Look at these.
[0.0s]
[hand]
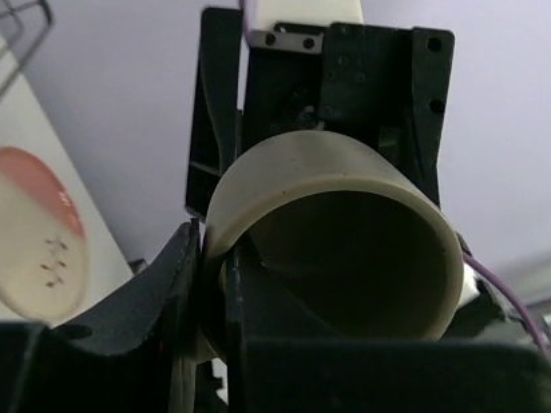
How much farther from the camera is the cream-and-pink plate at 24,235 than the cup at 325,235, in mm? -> 394 millimeters.
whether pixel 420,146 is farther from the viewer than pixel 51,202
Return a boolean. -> False
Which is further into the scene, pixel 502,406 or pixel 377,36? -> Pixel 377,36.
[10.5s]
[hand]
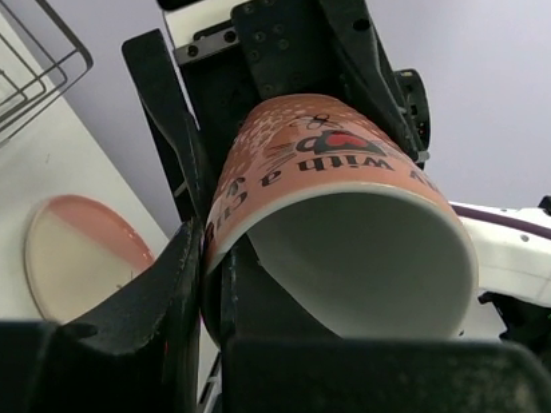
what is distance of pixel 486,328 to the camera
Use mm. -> 474 millimeters.
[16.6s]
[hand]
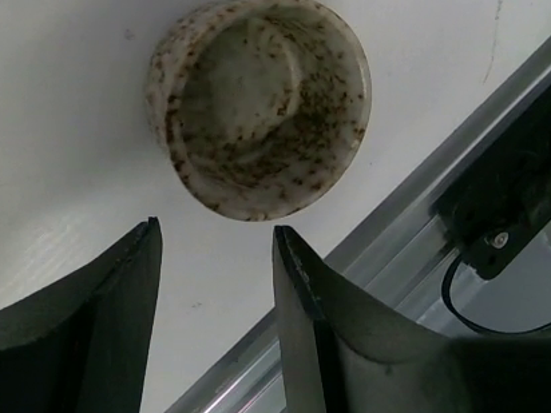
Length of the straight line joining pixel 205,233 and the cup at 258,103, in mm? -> 57 millimeters.
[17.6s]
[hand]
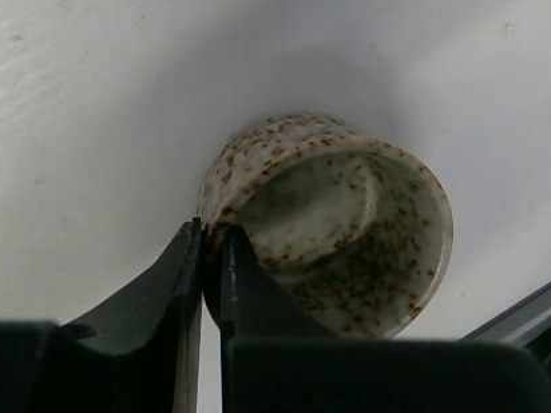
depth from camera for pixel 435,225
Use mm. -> 152 millimeters.
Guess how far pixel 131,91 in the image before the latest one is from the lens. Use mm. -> 175 millimeters.
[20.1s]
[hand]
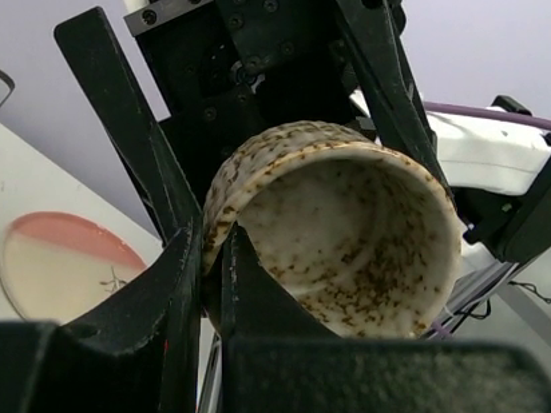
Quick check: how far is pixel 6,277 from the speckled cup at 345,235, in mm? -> 456 millimeters.
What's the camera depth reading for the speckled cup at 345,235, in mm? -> 181 millimeters.
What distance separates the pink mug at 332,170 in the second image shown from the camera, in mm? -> 121 millimeters.
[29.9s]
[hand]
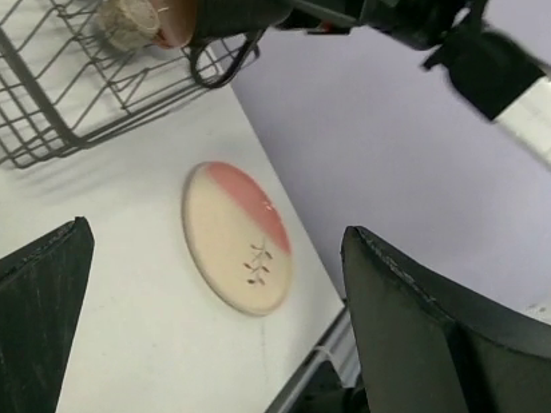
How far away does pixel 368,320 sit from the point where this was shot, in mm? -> 127 millimeters.
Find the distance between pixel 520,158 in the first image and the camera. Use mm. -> 881 millimeters.
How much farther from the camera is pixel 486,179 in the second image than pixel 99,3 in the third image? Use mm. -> 589 millimeters.
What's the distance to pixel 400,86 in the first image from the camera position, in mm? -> 267 millimeters.
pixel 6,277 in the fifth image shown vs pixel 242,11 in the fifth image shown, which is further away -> Pixel 6,277 in the fifth image shown.
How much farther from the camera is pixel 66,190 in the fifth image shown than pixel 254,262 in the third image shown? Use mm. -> 485 millimeters.
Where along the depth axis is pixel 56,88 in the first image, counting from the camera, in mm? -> 744 millimeters.
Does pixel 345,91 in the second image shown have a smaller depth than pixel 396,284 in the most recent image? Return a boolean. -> False
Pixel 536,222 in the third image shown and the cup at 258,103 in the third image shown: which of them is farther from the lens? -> Pixel 536,222 in the third image shown.
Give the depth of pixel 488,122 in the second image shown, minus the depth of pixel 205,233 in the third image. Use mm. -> 507 millimeters.
